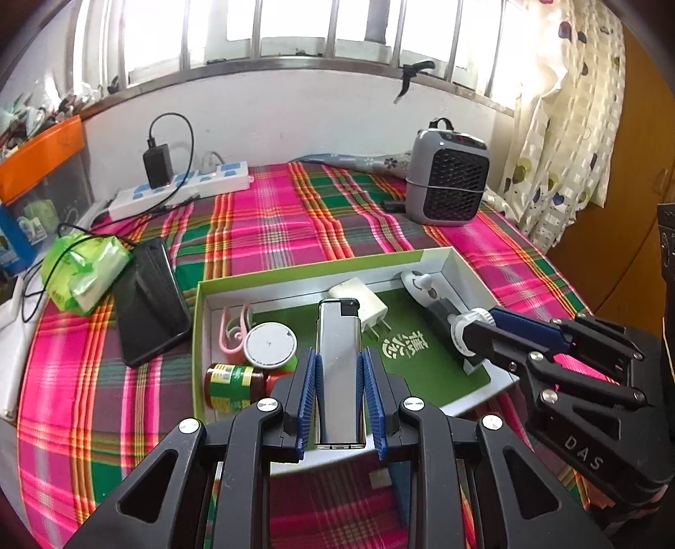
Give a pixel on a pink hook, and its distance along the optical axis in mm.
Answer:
[233, 330], 181 mm

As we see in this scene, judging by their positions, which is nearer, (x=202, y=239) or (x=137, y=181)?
(x=202, y=239)

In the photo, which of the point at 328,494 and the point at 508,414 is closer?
the point at 328,494

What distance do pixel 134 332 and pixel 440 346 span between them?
0.863ft

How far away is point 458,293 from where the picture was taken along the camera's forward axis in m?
0.244

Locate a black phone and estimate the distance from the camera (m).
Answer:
(147, 304), 0.194 m

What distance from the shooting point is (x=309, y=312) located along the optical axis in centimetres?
21.6

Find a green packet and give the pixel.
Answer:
(84,270)

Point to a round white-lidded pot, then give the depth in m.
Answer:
[269, 346], 0.155 m

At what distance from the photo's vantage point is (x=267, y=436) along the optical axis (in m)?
0.068

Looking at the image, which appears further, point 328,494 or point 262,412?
point 328,494

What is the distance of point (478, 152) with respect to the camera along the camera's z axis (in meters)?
0.258

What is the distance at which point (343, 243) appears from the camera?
289mm

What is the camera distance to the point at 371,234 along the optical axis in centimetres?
30.7

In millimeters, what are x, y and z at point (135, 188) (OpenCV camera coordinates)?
(-352, -172, 329)

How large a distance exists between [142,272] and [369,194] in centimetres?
32.9

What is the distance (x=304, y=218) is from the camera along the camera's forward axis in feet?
1.038

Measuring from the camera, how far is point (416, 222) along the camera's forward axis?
0.329 metres

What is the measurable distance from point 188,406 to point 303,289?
13.4 centimetres

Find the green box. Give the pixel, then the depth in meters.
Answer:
(303, 270), 0.209 meters

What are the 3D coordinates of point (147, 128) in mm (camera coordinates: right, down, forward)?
(-365, -306, 331)

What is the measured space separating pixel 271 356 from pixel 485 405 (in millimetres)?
166

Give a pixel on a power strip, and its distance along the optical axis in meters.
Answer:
(181,190), 0.329 meters
